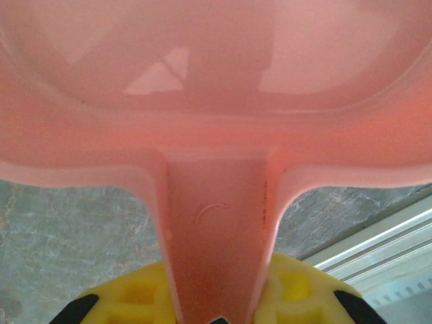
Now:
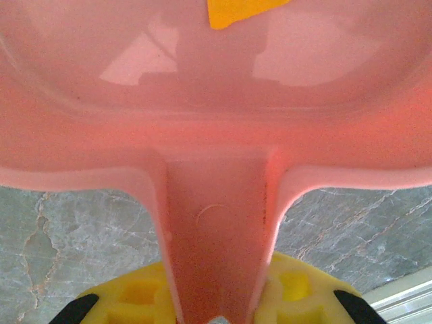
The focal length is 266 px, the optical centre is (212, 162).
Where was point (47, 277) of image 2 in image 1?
[8, 208]
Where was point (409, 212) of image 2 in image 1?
hidden
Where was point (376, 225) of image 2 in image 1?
hidden
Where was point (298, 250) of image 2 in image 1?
hidden
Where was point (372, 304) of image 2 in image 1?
[339, 253]
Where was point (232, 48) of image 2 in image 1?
out of view
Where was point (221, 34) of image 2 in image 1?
out of view
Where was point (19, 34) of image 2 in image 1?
out of view
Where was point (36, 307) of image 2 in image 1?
out of view
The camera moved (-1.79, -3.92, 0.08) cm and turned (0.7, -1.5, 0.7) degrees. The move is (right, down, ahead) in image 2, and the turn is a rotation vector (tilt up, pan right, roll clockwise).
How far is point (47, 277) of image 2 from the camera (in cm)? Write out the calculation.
In image 1: (8, 208)
Lens distortion: small
Corrected for the turn = (8, 208) rotated by (-0.7, 1.5, -0.7) degrees = (19, 213)
Disparity in y = 213 - 277 = -64 px
Pixels from centre = 213 - 162 = 51 px
Depth = (focal length * move down - pixels from centre * move ahead) / disparity = (266 * (-3.92) - 51 * 0.08) / (-64) = (-1042.72 - 4.08) / (-64) = -1046.8 / (-64) = 16.4 cm
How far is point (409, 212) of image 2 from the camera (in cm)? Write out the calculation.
In image 1: hidden, so can't triangulate
Depth by eye: about 14.6 cm
